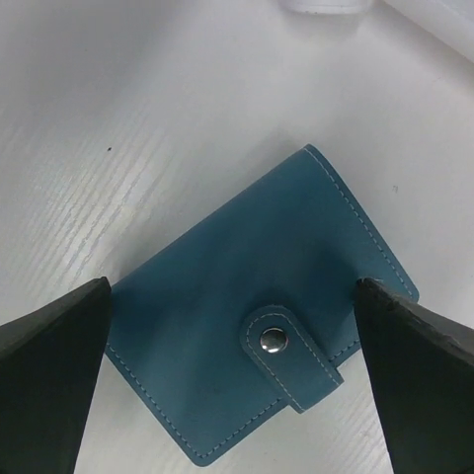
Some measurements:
20 centimetres wide hole, the card holder pass or not
Yes.
Give me the depth of the card holder. In centimeters, please. Roughly is fine.
15
